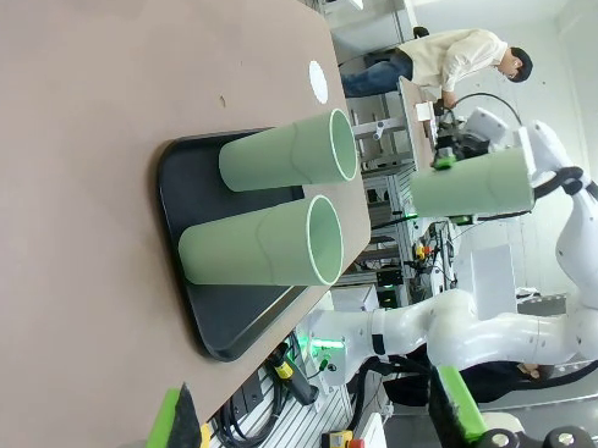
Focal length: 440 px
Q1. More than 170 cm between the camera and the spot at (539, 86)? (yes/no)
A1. yes

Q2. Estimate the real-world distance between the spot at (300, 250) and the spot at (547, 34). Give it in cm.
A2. 484.4 cm

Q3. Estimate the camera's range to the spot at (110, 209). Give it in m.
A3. 0.379 m

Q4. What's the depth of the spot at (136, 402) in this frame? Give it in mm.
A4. 372 mm

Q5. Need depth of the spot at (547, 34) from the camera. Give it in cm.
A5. 390.7 cm

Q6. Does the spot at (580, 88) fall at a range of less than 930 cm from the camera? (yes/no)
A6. yes

